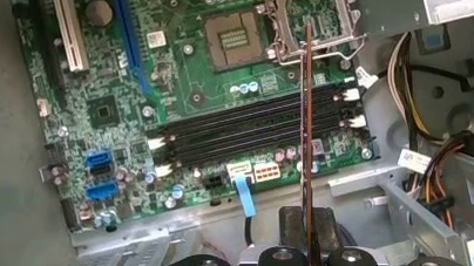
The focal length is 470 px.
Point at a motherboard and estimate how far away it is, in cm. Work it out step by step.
Pixel: (162, 15)
Edge pixels: (32, 79), (358, 16)
Span in pixels = √((358 - 32)² + (79 - 16)²) = 332 px
Actual span ≈ 24.9 cm
Depth = focal length × actual span / span in pixels = 470 × 24.9 / 332 = 35.2 cm
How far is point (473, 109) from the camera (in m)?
0.38
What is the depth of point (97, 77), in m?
0.35
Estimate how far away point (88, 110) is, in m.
0.35
